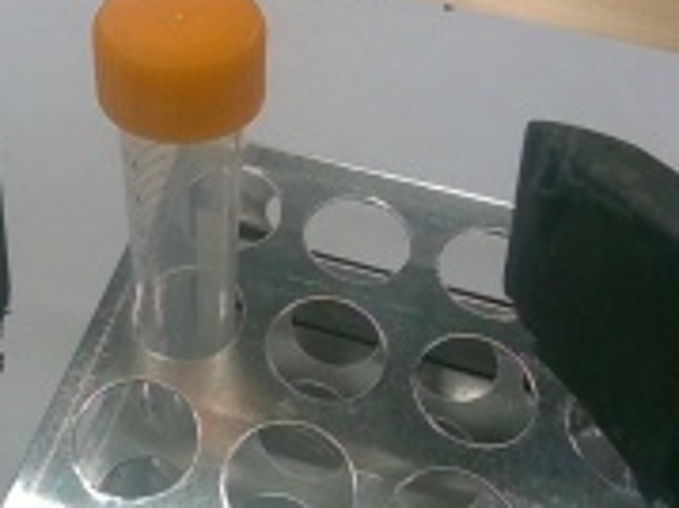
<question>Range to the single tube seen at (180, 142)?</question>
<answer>9.6 cm</answer>
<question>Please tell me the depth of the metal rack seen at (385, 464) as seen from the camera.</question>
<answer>12.8 cm</answer>
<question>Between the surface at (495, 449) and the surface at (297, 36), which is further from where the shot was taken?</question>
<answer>the surface at (297, 36)</answer>
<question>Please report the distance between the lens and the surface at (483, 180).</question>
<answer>26.1 cm</answer>
